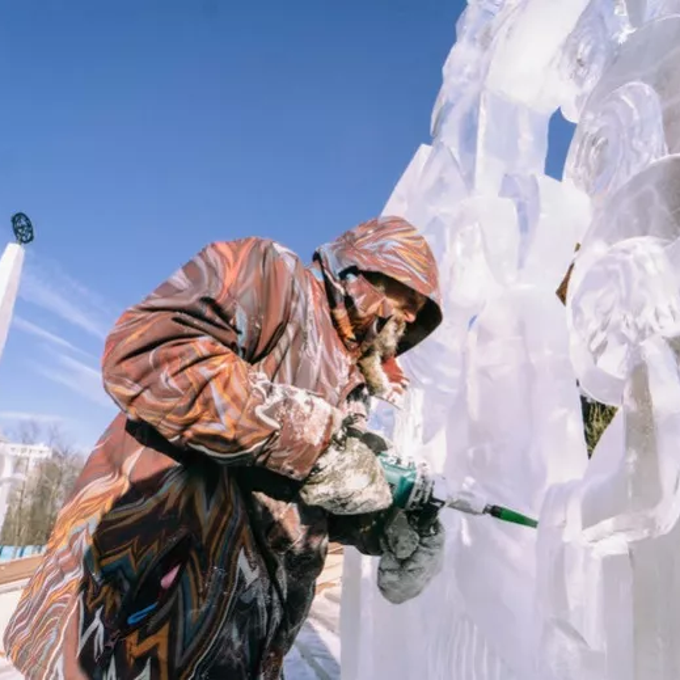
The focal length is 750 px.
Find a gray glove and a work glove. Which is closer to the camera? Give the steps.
Gray glove: pixel (409, 558), depth ≈ 158.0 cm
Work glove: pixel (347, 476), depth ≈ 117.2 cm
Comparison: 117.2 < 158.0
Closer to the camera: work glove
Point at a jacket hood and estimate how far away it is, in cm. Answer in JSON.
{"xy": [384, 260], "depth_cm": 141.2}
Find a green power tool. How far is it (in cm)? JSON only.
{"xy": [436, 493], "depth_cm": 138.4}
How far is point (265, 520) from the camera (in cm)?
126.3
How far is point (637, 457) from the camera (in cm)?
113.4
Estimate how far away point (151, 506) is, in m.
1.129
